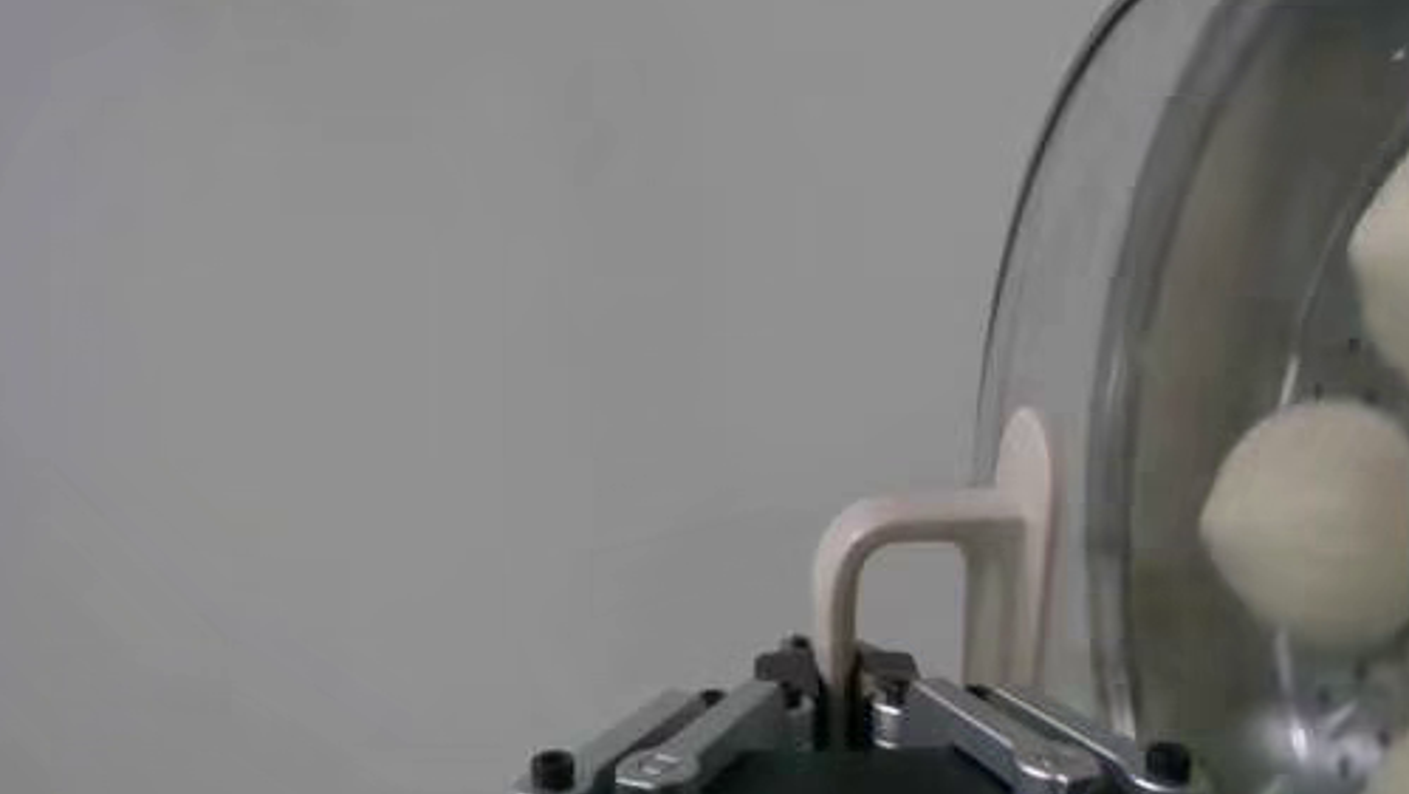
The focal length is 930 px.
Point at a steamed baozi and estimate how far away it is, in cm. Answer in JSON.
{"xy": [1320, 518], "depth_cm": 27.5}
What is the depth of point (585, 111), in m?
0.523
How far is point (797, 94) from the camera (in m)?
0.513
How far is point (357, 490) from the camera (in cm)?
55.3
